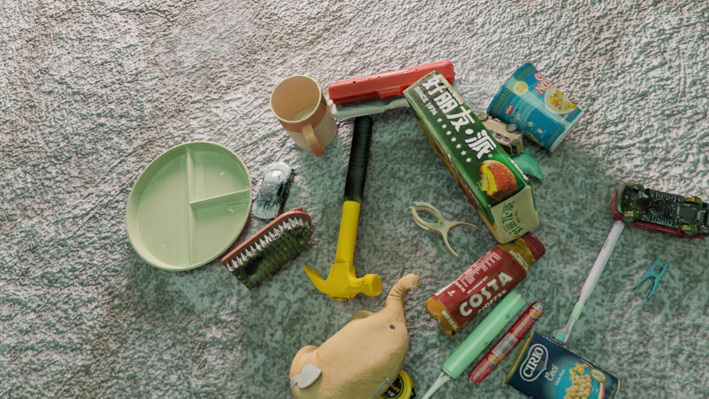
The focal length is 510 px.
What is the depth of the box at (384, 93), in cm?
81.8
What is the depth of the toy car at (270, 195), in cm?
82.3
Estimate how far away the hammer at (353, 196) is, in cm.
76.9
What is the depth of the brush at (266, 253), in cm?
77.5
